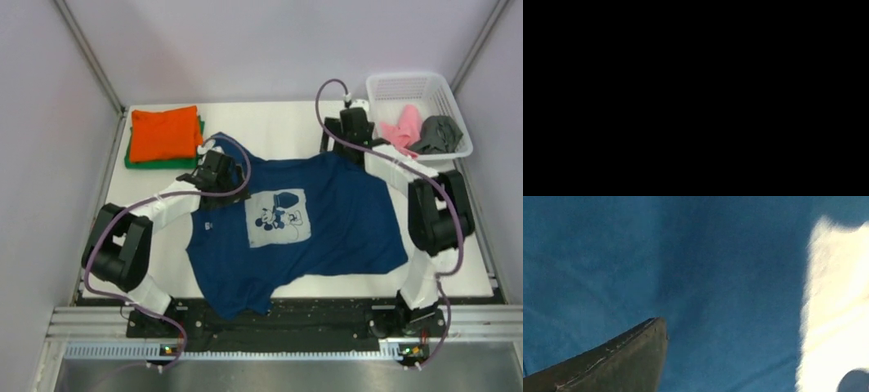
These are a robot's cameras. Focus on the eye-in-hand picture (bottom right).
Camera distance of the surface at (819,342)? Report lengths in cm.
=> 19.3
Check whether the distance from the camera to the surface at (828,236) exceeds 8 cm. Write 1 for yes and 0 for no.
=> 1
In terms of distance from the camera, does the cloth at (658,208) exceed the surface at (858,369)? Write 1 for yes and 0 for no.
=> 0
What is the distance between the camera and the surface at (540,204)? Report lengths in cm.
=> 15.9
Give me the range from the camera to the surface at (725,214). Report lengths in cm.
=> 16.6
